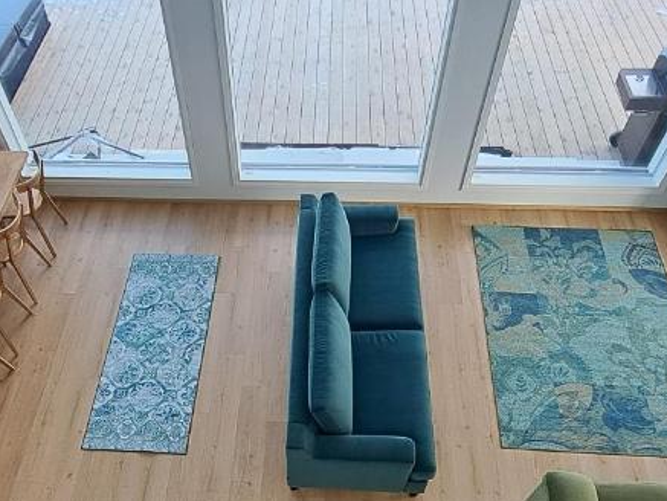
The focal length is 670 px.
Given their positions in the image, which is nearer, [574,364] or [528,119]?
[574,364]

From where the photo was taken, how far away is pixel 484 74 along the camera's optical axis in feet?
14.5

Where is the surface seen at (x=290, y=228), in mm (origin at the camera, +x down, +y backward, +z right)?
(-121, -4968, -339)

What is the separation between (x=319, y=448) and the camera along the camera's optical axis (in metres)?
3.08

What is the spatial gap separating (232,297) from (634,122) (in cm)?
303

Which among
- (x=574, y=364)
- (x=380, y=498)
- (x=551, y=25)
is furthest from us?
(x=551, y=25)

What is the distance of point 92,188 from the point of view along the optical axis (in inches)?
199

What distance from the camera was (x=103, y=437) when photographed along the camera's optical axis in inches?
144

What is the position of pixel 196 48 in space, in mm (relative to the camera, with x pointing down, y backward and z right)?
(-1187, -4275, -866)

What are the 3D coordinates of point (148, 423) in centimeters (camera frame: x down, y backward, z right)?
(104, -374, -110)

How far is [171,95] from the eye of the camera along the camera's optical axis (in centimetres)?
491

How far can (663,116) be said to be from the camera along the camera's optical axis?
4.99 metres

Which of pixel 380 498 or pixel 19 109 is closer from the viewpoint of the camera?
pixel 380 498

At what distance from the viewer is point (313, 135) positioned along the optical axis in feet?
17.0

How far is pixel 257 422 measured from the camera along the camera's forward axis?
3808 millimetres

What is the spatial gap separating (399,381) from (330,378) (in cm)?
62

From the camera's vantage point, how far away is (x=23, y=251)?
15.5ft

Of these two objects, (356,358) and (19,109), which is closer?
(356,358)

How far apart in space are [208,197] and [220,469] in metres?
2.26

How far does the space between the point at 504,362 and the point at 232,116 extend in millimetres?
2374

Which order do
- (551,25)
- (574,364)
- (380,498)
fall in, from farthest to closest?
(551,25) > (574,364) > (380,498)

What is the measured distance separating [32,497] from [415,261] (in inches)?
103

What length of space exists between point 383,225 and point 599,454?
1.83m
